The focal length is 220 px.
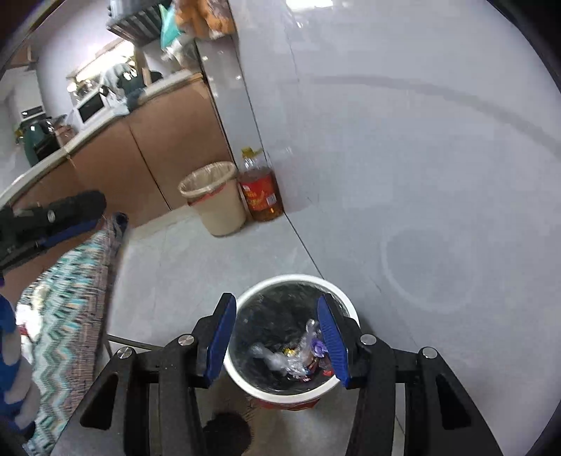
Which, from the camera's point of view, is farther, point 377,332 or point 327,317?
point 377,332

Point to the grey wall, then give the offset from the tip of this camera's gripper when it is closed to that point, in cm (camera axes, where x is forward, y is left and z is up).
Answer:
[403,123], offset (1.6, -11.1, 14.4)

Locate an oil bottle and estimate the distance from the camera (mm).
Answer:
[261,191], 913 mm

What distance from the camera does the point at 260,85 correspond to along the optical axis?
52.0 centimetres

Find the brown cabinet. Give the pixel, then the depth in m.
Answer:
(168, 140), 0.914 m

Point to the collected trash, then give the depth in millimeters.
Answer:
[298,354], 445 millimeters

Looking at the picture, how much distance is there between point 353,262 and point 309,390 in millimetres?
254

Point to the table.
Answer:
(46, 165)

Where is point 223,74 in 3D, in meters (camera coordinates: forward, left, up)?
(0.659, 0.219, 0.695)

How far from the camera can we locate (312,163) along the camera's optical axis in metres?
0.423

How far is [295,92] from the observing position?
1.088ft

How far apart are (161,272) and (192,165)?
1.900 ft

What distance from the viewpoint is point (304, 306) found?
46.1cm

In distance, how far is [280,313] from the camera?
465 mm

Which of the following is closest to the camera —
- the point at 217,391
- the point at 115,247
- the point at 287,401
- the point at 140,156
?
the point at 287,401

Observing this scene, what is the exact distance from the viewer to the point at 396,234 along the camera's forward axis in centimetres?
23.3

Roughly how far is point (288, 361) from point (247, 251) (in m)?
0.549

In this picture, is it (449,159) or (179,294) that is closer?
(449,159)

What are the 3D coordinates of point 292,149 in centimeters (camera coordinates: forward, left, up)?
(51.4, -3.8, 24.2)

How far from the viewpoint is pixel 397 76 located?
11.8cm

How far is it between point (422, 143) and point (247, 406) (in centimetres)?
59.3

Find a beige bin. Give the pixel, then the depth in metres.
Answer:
(214,200), 0.853 metres

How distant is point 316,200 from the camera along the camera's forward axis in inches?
19.63
